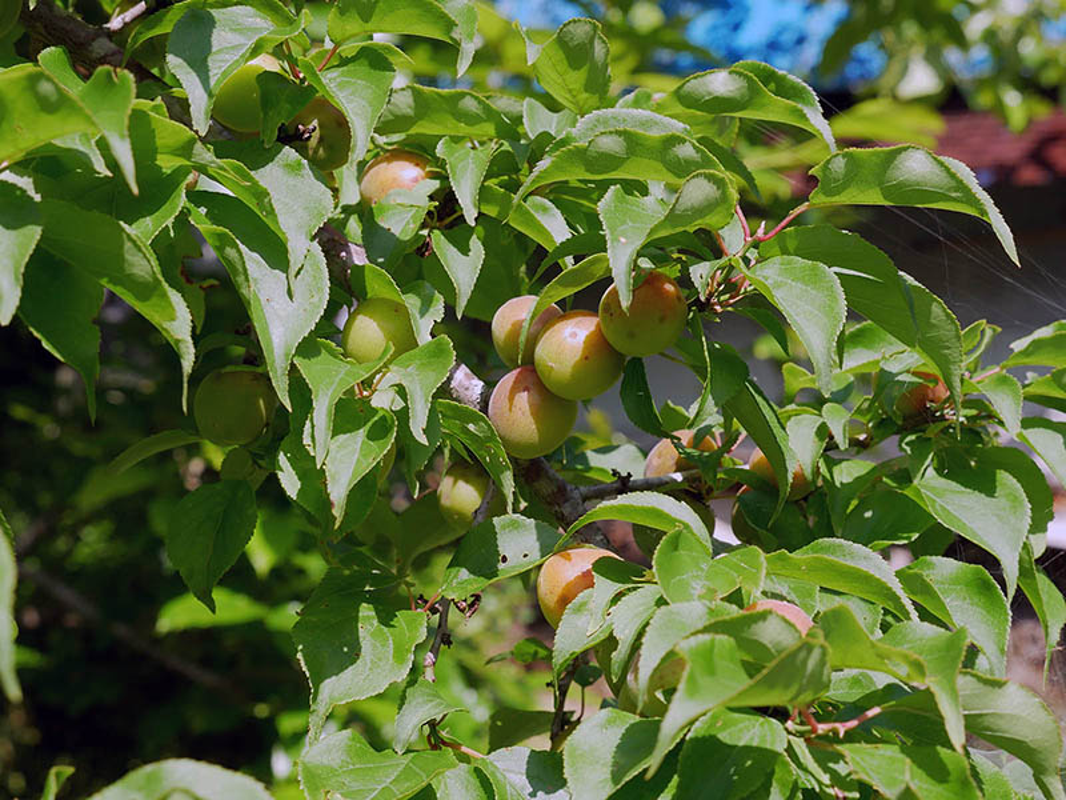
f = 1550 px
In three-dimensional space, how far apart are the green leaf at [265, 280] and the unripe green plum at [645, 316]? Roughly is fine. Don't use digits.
Five inches
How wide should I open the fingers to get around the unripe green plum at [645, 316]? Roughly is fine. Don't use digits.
One inch
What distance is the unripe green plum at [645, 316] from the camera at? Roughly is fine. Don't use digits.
Twenty-two inches
